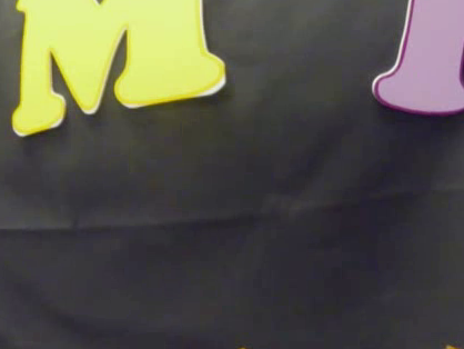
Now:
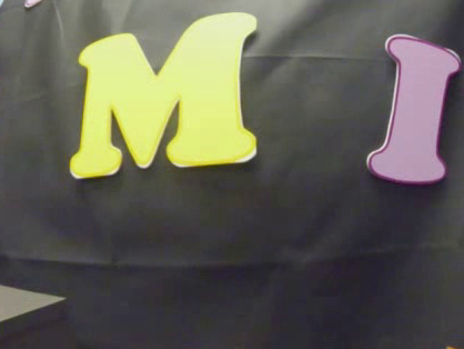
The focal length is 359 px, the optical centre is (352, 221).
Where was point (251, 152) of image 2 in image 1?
[219, 82]
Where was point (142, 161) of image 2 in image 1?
[88, 106]
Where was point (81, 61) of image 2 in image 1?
[19, 6]
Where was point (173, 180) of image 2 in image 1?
[127, 126]
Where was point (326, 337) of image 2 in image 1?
[324, 296]
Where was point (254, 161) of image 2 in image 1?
[224, 93]
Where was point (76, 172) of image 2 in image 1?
[19, 129]
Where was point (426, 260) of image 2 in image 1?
[442, 208]
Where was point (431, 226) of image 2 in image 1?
[450, 164]
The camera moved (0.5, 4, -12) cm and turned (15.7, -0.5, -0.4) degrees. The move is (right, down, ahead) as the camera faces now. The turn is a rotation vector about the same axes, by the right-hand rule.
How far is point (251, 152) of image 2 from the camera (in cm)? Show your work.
Match in image 1: (219, 82)
Lens distortion: too large to triangulate
Depth by eye ≈ 55.2 cm
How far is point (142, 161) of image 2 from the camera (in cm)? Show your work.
Match in image 1: (88, 106)
Lens distortion: too large to triangulate
Depth by eye ≈ 52.6 cm
